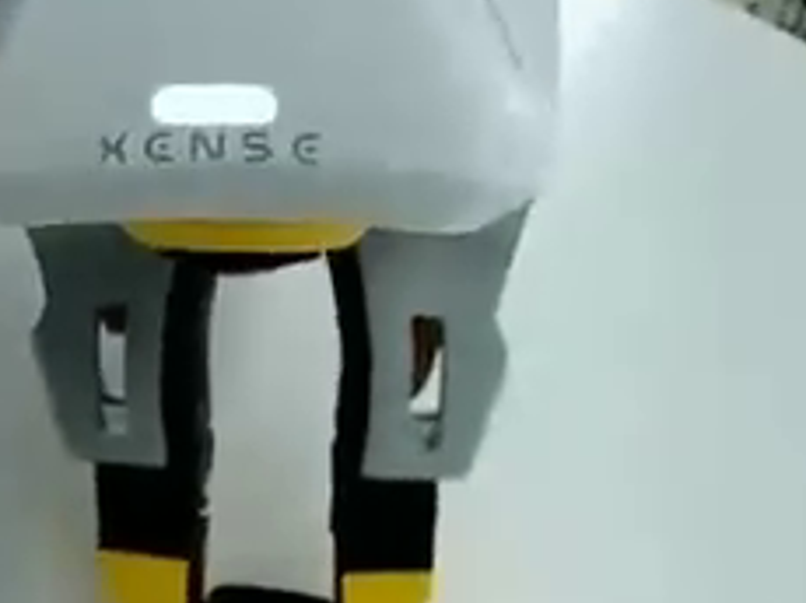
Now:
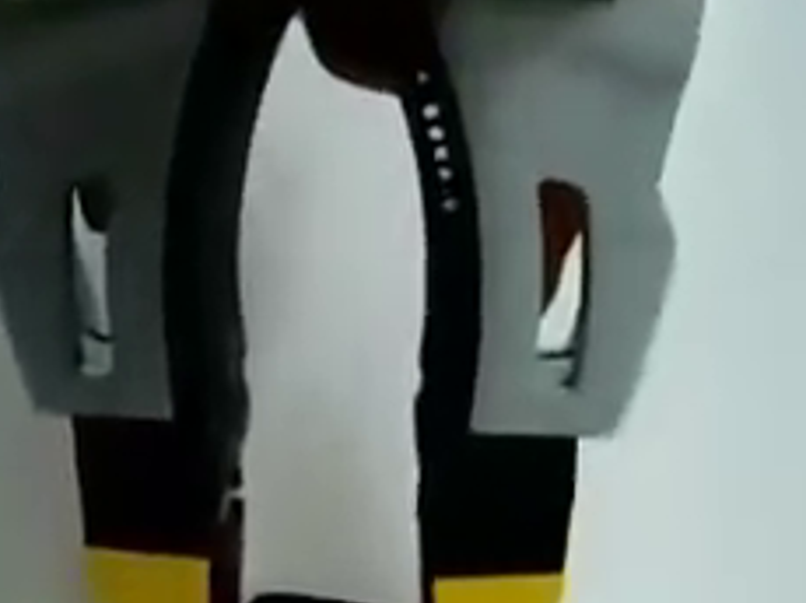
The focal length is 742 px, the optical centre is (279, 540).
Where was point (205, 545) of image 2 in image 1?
[185, 550]
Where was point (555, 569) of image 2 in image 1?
[426, 568]
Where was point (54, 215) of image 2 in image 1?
[81, 313]
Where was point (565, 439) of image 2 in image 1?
[429, 481]
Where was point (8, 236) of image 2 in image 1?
[47, 325]
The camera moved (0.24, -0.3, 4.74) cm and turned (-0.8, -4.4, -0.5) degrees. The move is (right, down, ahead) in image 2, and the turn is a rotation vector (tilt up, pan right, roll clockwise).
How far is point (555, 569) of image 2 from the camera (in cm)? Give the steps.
Match in image 1: (426, 568)
Lens distortion: too large to triangulate
Estimated depth ≈ 11.5 cm
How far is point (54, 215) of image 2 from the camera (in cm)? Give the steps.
Match in image 1: (81, 313)
Lens distortion: too large to triangulate
Estimated depth ≈ 8.7 cm
